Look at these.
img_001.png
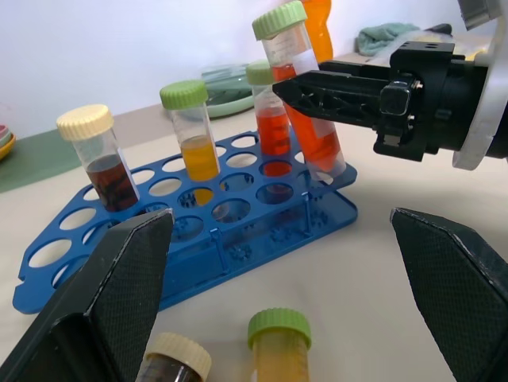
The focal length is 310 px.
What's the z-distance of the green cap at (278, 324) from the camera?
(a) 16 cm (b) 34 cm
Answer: a
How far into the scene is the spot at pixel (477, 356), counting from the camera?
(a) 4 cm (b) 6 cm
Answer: b
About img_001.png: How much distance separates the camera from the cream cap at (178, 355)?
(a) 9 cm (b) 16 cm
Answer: b
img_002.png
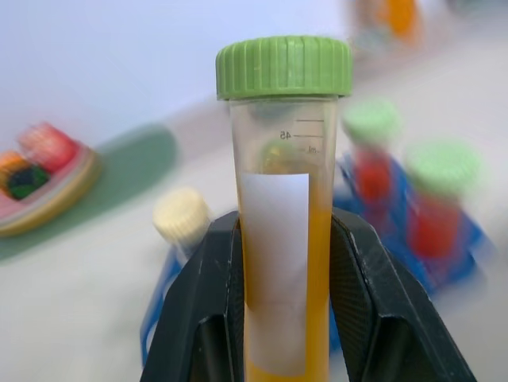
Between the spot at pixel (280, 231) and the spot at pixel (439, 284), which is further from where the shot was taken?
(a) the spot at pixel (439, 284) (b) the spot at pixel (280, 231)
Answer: a
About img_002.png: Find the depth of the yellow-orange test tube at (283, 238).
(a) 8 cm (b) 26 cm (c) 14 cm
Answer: a
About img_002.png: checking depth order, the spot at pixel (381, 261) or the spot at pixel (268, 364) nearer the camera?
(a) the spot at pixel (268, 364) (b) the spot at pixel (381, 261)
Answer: b
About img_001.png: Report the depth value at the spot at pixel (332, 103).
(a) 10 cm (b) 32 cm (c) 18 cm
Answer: c
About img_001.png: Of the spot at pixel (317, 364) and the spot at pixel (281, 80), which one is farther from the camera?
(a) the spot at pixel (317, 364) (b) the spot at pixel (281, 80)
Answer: b
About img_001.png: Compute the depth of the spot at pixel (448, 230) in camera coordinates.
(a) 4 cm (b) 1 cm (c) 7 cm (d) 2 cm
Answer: c
